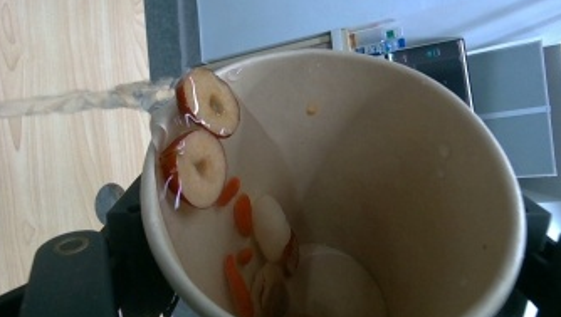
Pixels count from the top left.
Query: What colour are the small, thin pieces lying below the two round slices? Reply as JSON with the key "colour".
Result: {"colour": "orange"}
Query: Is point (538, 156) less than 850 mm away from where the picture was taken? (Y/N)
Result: N
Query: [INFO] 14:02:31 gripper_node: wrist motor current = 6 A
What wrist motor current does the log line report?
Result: 6 A
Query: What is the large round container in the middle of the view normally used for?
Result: It is normally used for holding drinks or other liquids.
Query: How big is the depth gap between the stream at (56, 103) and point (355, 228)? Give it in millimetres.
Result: 229
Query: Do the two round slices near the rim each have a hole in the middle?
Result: Yes, both do.
